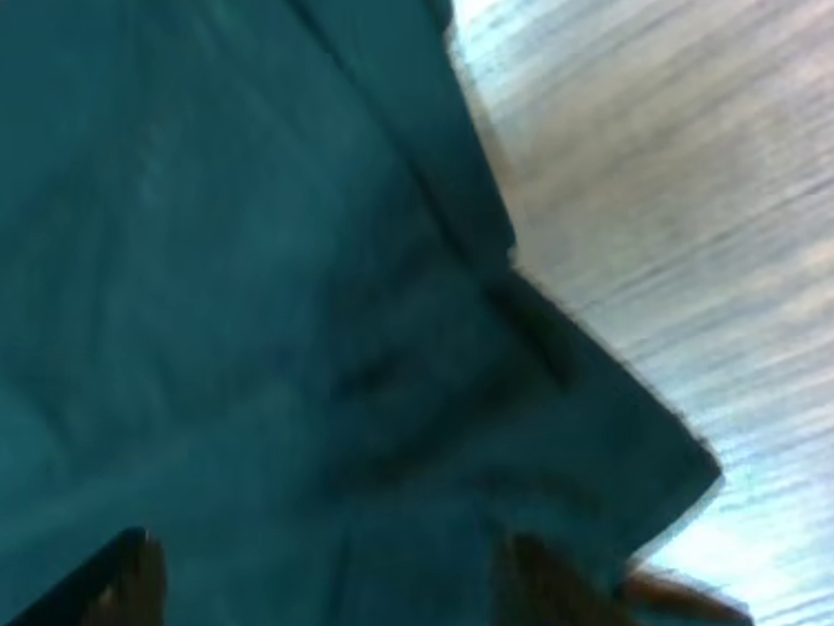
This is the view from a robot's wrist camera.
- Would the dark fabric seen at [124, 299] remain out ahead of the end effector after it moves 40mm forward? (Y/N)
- Y.
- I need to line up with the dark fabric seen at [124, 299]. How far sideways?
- 52mm left.
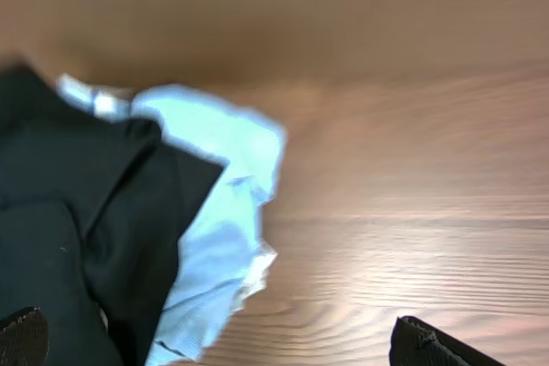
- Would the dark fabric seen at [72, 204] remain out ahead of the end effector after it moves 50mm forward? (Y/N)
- Y.
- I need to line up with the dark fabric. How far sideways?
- 85mm left.
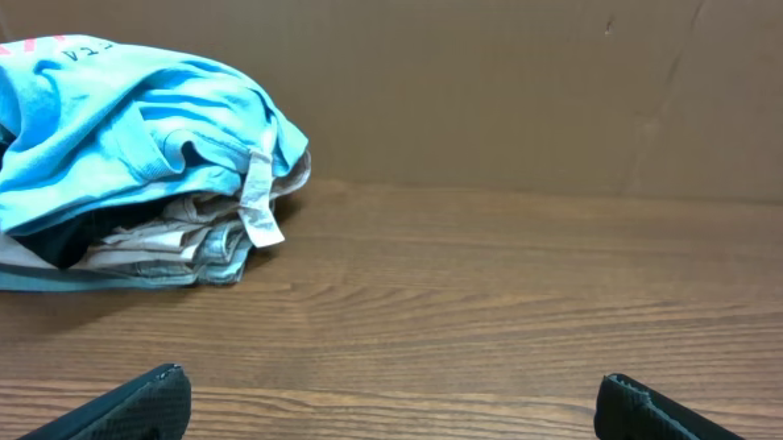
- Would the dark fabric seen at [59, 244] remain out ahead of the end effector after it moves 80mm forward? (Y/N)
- Y.
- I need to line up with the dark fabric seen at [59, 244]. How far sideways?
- 230mm left.
